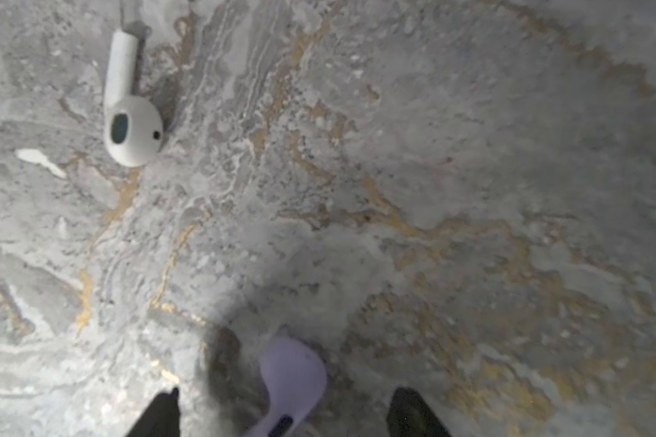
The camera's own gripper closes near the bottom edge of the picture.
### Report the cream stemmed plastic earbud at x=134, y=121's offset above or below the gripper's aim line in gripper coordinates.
0.053 metres up

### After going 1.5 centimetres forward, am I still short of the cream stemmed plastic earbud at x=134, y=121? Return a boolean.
True

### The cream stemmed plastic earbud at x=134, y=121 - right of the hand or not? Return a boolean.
False

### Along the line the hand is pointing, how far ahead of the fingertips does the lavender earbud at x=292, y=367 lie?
0.012 metres

